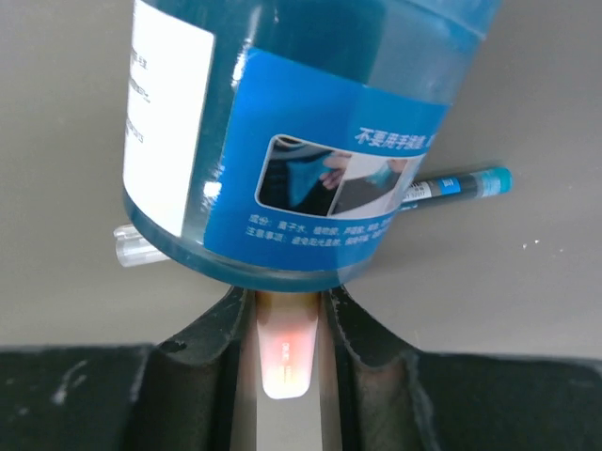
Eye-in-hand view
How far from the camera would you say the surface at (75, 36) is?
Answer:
10.0 centimeters
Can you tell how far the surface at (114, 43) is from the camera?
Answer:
10.2 centimeters
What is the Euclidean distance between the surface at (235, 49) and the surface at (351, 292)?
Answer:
12.8 centimeters
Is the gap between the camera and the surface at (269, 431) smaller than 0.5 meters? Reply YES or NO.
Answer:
YES
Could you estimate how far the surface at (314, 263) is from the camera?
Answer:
7.2 centimeters
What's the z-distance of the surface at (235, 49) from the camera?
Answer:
5.2 centimeters
